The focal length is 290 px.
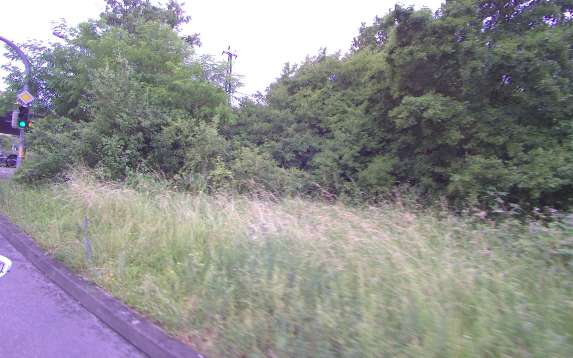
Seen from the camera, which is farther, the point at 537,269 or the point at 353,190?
the point at 353,190

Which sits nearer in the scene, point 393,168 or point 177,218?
point 177,218

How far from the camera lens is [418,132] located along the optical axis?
868cm

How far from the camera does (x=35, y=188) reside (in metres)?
8.50

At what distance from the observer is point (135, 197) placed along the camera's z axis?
20.4ft

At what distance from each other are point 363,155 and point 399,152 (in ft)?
4.56

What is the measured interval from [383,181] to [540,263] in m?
5.36

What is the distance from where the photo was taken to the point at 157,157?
9.45 m

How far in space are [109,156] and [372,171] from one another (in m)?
8.02

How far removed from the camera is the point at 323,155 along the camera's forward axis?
943cm

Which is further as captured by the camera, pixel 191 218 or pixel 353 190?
pixel 353 190

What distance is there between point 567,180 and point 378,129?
5.55m

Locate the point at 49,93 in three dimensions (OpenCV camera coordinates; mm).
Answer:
(-10199, -3833, 12599)

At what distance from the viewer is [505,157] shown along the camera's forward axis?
8.23m

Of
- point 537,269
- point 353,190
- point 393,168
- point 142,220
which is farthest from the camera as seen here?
point 353,190

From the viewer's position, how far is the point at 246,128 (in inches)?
466

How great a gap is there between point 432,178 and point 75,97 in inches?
511

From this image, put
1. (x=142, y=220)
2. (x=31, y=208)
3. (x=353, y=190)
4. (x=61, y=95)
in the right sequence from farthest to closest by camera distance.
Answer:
1. (x=61, y=95)
2. (x=353, y=190)
3. (x=31, y=208)
4. (x=142, y=220)

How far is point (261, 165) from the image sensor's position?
25.6 ft

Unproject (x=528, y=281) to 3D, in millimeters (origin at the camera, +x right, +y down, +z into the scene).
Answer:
(3138, 1184, 3832)

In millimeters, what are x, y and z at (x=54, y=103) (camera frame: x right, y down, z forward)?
(-11245, -3895, 14196)

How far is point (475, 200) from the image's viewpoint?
21.6ft

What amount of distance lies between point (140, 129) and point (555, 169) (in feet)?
37.2
